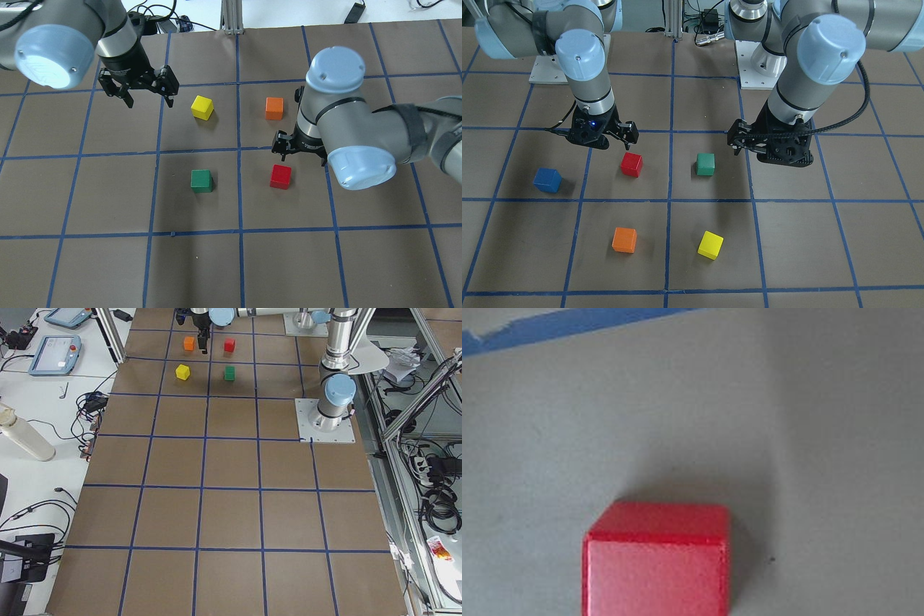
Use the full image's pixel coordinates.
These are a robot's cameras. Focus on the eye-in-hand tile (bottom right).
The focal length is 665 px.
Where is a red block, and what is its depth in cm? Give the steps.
Position in the image: (657, 598)
Edge pixels: (582, 586), (729, 590)
Size in the image = sqrt((729 - 582)**2 + (590 - 586)**2) = 147 px
True size ~ 5.0 cm
Distance = focal length * true size / size in the image = 665 * 5.0 / 147 = 22.6 cm
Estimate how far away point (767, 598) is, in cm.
27.7
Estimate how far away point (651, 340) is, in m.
0.258
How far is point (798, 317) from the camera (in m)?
0.258
